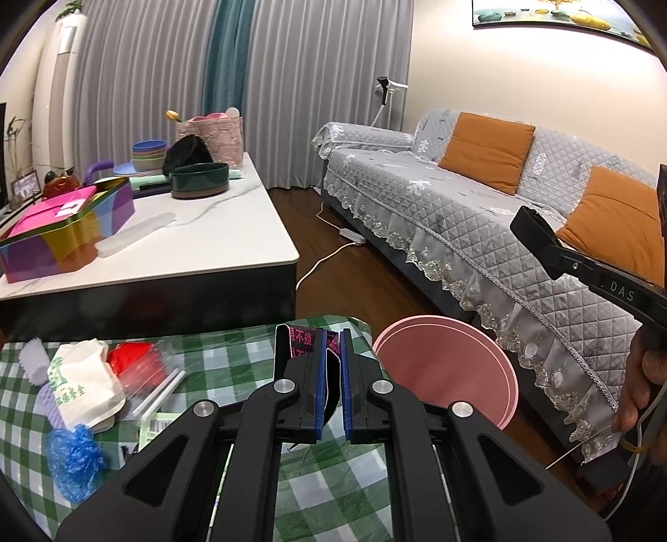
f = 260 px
Depth estimate for point (x=540, y=235), please.
~17.1 centimeters
Would point (x=418, y=211) be farther from the viewpoint than point (x=449, y=342)?
yes
depth of point (x=539, y=198)
~89.1 centimeters
Assess if point (x=340, y=178) is at a larger distance from the camera than point (x=494, y=186).
yes
